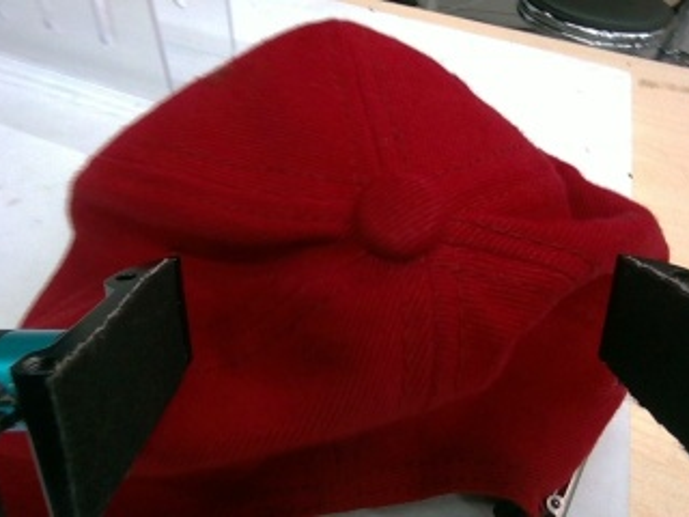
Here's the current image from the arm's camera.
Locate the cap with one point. (319, 194)
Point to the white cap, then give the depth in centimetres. can't see any white cap
